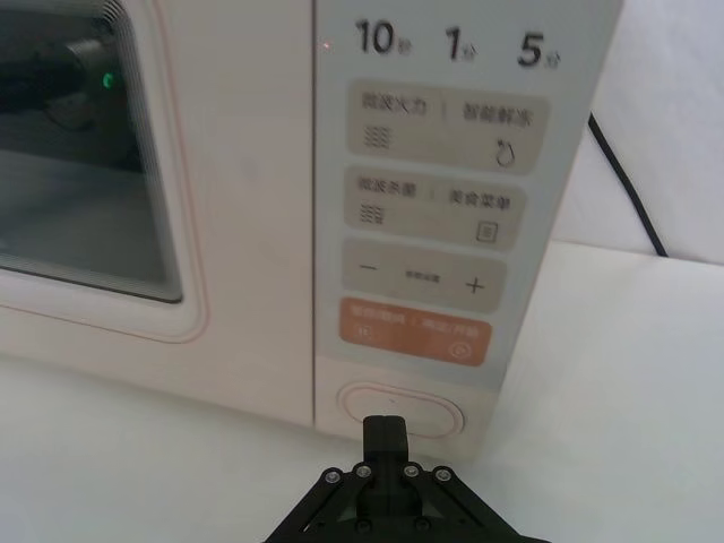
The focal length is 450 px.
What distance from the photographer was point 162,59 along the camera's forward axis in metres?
0.143

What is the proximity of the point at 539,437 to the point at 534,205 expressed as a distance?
16.4cm

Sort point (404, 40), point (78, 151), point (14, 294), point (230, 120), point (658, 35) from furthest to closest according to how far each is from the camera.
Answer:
point (658, 35) → point (14, 294) → point (78, 151) → point (230, 120) → point (404, 40)

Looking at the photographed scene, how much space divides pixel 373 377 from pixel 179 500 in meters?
0.110

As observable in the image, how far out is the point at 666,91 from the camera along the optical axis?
1.206 ft

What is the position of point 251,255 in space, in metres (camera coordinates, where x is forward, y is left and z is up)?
(0.176, 0.045, 0.009)

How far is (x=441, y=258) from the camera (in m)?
0.156

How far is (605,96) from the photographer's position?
15.08 inches

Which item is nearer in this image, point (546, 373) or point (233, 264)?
point (233, 264)

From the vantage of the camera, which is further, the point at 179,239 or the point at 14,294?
the point at 14,294

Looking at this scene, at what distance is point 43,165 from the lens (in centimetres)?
18.2

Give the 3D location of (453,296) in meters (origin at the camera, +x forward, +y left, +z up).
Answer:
(0.163, -0.032, -0.007)

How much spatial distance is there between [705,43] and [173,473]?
0.472 metres

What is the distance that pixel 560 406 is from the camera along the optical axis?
0.887 ft

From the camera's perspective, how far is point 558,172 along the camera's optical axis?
132 millimetres

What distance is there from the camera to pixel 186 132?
0.155 metres

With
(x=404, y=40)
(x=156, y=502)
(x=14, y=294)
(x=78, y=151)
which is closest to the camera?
(x=404, y=40)

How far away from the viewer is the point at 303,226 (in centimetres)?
16.2

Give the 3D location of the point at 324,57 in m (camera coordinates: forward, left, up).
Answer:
(0.130, 0.012, 0.065)

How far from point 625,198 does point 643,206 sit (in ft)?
0.061

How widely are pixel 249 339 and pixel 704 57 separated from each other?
0.406 meters

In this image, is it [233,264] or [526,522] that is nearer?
[233,264]

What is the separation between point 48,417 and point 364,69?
9.75 inches
